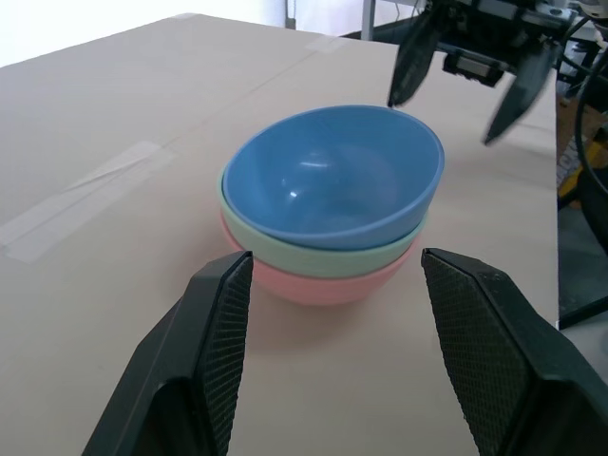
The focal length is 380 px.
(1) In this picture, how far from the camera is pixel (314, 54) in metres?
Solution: 0.667 m or so.
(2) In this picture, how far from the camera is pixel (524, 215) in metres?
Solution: 0.328 m or so.
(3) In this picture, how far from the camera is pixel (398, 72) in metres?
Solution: 0.269 m or so.
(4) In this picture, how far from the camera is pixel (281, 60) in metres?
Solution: 0.646 m or so.
